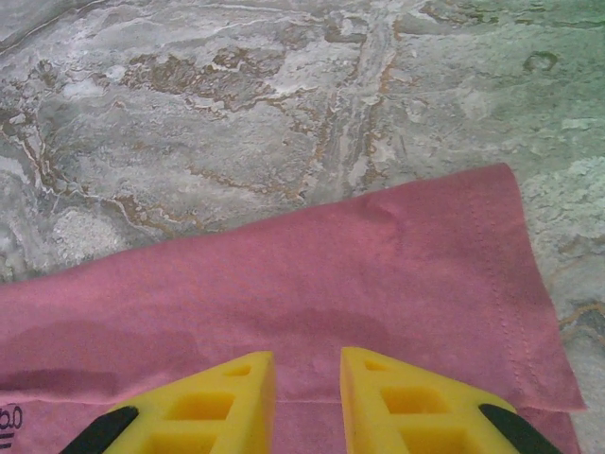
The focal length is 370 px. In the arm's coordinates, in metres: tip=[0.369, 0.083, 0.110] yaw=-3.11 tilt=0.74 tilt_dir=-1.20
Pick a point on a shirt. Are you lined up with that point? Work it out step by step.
Shirt: pixel (312, 284)
Going straight down, the gripper lands at: (363, 345)
Offset right in the picture ≈ -0.024 m
Offset up in the picture ≈ 0.031 m
Picture right, in the arm's axes = (cos(yaw), sin(yaw)) = (cos(-3.11), sin(-3.11)) = (-1.000, -0.032)
Picture up, in the arm's axes = (-sin(yaw), cos(yaw)) = (0.032, -1.000)
Move = offset right × picture right + offset up × picture up = -0.024 × (-1.000, -0.032) + 0.031 × (0.032, -1.000) = (0.025, -0.030) m
Goal = tip + move = (0.369, 0.083) + (0.025, -0.030) = (0.394, 0.053) m
Length of the move = √(0.025² + (-0.030)²) = 0.039 m
Lined up (within 0.02 m)? 0.039 ≥ 0.02, so no
